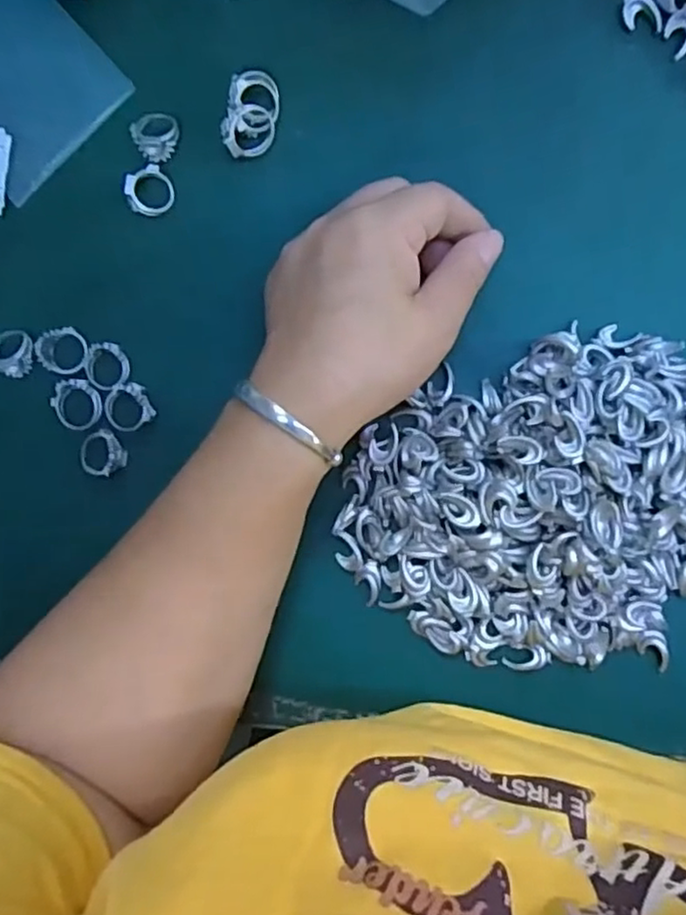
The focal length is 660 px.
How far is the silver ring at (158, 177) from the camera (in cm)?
30.6
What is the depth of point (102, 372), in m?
0.30
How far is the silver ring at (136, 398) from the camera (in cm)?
30.9
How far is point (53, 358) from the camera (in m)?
0.31
